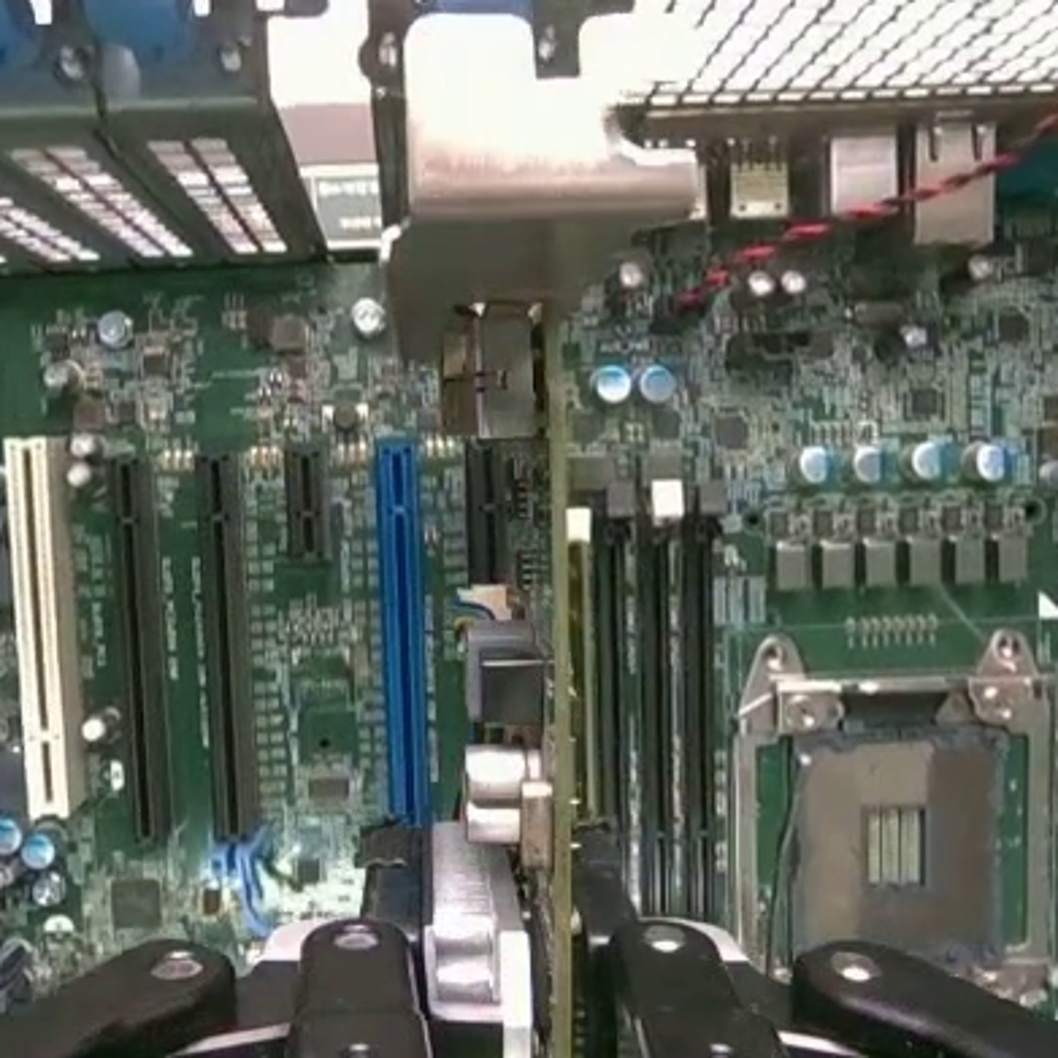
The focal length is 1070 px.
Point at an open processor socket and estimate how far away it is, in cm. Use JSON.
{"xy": [899, 821], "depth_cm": 25.2}
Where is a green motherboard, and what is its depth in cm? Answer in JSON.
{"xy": [317, 685], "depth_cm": 24.9}
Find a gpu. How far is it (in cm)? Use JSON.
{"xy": [556, 685], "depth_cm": 11.9}
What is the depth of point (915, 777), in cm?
25.0
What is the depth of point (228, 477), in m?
0.239
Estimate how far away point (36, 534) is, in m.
0.235
